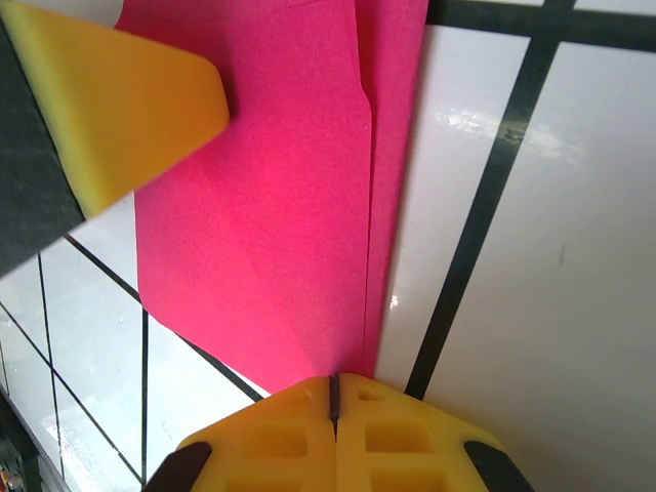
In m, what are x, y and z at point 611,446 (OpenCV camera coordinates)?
(0.044, 0.030, 0.062)

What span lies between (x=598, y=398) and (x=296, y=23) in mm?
83

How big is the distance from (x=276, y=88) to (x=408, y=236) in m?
0.041

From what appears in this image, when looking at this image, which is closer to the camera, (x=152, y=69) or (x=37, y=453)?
(x=152, y=69)

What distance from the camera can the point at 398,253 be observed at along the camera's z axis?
0.254ft

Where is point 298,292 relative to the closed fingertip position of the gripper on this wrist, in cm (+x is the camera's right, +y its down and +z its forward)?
(-0.9, -2.5, 0.2)

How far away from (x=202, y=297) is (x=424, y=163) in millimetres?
80

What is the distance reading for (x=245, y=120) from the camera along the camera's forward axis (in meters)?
0.092

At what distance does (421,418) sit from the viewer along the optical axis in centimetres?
7.1

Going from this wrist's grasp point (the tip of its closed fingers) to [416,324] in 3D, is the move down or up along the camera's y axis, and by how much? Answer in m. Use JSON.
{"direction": "up", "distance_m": 0.020}

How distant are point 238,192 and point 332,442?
62 mm

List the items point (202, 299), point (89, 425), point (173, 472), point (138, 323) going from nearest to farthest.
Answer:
point (173, 472), point (202, 299), point (138, 323), point (89, 425)

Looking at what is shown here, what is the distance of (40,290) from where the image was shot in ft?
0.717

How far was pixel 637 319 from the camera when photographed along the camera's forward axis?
5.6cm

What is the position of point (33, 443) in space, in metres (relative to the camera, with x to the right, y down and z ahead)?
(-0.231, 0.151, 0.315)

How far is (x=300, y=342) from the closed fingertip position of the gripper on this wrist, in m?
0.016

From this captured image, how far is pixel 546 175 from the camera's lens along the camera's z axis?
0.059m

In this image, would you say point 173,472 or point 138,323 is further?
point 138,323

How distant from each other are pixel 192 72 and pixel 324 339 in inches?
2.54

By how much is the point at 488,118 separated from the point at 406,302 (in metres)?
0.036

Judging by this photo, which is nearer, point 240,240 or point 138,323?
point 240,240

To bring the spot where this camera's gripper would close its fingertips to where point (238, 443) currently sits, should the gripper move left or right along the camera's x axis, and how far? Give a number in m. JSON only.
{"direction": "left", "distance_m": 0.017}

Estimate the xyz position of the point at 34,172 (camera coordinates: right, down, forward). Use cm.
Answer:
(-4.9, -1.3, 6.7)

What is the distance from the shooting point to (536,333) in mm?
65

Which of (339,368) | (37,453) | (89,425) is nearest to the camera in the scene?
(339,368)

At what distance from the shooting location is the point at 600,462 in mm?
63

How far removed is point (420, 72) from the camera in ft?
0.219
